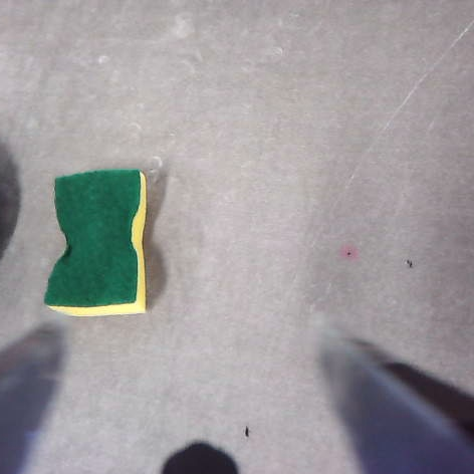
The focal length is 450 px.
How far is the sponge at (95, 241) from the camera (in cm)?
31.7
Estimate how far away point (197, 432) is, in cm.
29.1
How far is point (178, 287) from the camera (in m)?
0.324
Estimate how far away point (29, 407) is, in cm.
26.7
